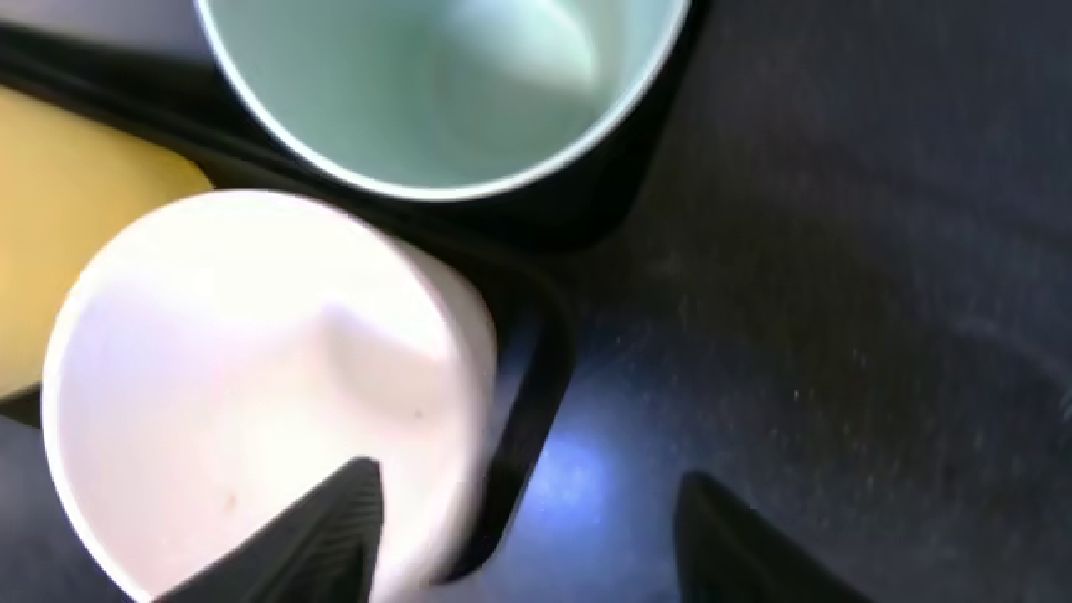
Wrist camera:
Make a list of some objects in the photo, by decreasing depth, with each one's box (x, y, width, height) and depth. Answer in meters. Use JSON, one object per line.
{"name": "black tray", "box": [0, 28, 575, 553], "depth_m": 0.161}
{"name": "black tray", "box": [0, 0, 714, 251], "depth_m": 0.155}

